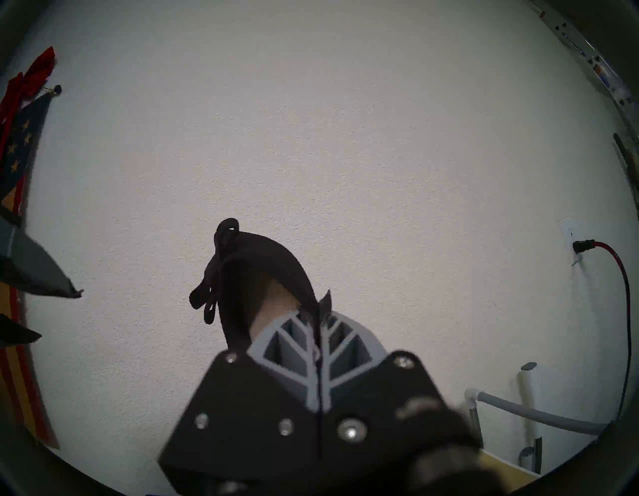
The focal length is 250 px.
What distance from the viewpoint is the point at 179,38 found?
1.445ft

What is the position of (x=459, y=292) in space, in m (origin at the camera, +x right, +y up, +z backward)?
(0.248, -0.086, -0.400)

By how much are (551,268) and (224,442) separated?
26.45 inches

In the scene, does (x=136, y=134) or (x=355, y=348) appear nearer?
(x=355, y=348)

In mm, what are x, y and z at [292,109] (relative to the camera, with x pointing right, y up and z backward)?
(-43, 246, -434)

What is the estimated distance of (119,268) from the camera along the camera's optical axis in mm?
329

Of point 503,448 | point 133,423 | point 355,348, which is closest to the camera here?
point 355,348

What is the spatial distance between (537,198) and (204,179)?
703 millimetres

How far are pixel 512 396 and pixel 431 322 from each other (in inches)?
9.46

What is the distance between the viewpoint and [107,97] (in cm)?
38.8

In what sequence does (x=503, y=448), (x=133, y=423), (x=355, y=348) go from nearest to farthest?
(x=355, y=348), (x=133, y=423), (x=503, y=448)

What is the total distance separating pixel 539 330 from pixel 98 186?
861 millimetres

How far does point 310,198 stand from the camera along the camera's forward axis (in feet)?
1.309

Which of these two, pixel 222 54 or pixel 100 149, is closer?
pixel 100 149

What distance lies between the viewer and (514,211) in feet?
1.519

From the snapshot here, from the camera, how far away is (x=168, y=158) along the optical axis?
379 mm

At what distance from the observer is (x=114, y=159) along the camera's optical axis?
1.197 feet

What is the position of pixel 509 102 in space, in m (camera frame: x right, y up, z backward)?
(0.524, 0.381, -0.552)

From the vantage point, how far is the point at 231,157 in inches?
15.56

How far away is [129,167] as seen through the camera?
36.6cm

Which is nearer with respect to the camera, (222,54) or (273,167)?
(273,167)

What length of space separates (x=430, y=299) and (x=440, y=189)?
0.679 ft

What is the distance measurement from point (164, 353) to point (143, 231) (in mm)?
185
